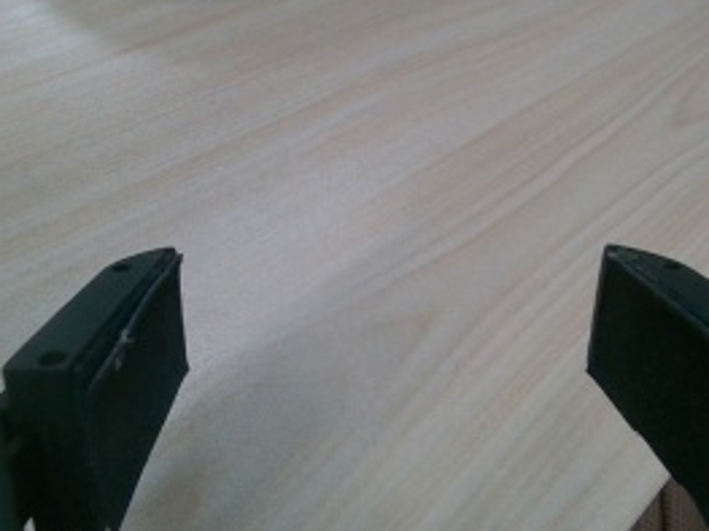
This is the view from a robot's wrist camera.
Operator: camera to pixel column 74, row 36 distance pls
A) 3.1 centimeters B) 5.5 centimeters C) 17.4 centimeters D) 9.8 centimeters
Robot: C
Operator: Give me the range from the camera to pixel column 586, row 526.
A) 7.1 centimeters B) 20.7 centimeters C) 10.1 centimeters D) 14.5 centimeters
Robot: D
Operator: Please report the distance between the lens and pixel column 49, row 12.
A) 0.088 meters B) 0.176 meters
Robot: B
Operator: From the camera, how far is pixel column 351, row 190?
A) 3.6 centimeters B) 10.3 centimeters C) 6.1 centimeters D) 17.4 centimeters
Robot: D
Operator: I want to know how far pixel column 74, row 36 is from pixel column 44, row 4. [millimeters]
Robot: 16 millimeters
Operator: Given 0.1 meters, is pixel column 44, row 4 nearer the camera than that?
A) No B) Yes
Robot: A
